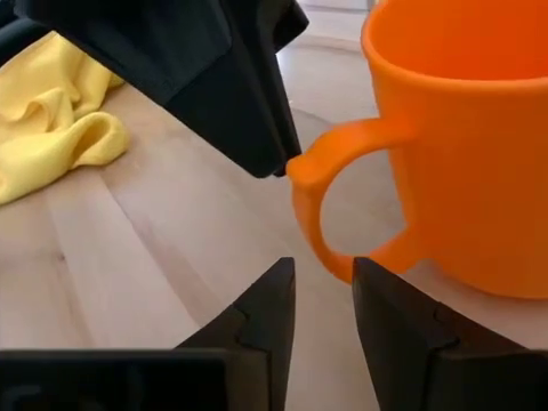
**Would the orange mug at <516, 129> have to move rightward in the image to sit directly above or below the handle at <359, 137>?**
no

**If a robot sorting these two by position mixed up its rule and ordered them left-to-right instead of right-to-left, which comes first, the orange mug at <516, 129> or the handle at <359, 137>?**
the handle

